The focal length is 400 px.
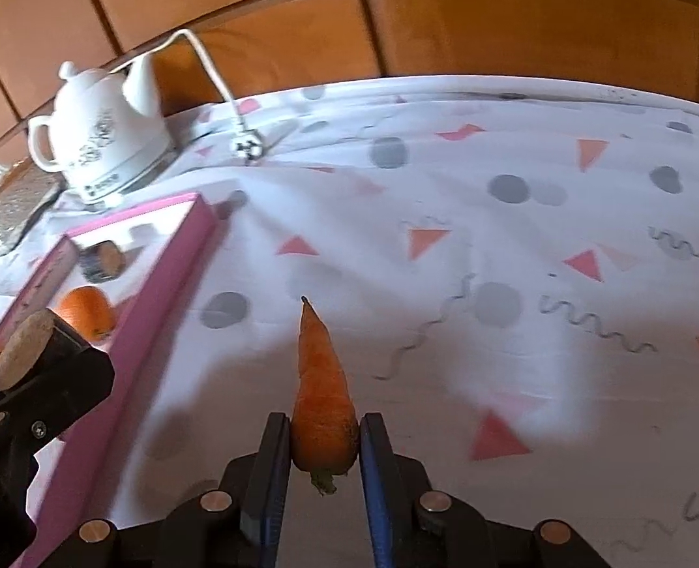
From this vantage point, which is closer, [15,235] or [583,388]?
[583,388]

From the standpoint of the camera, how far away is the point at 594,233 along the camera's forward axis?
227 millimetres

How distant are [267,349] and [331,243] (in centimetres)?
8.8

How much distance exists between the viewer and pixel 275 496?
81mm

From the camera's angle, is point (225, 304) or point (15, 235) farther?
point (15, 235)

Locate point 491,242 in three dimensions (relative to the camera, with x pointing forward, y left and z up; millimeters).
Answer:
(239, -88, 26)

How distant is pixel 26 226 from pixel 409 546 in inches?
29.01

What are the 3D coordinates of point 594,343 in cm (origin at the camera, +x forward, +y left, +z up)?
(17.2, -12.3, -2.7)

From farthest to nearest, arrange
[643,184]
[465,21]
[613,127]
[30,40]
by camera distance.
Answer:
[30,40] → [465,21] → [613,127] → [643,184]

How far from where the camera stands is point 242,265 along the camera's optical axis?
26.3 cm

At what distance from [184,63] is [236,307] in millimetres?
429

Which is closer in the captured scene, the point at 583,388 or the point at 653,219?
the point at 583,388

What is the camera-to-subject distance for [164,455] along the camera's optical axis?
17.0 cm

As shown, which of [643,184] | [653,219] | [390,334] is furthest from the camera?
[643,184]

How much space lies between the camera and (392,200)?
0.287 metres

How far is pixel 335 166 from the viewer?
328 mm

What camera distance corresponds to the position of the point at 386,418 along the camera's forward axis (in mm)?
169

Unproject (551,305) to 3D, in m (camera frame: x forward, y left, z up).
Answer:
(0.195, -0.109, -0.010)

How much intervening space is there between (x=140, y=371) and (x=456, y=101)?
1.240 ft

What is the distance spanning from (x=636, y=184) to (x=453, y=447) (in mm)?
251

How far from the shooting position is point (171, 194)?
36.6 cm

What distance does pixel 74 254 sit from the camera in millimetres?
348

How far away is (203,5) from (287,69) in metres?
0.146
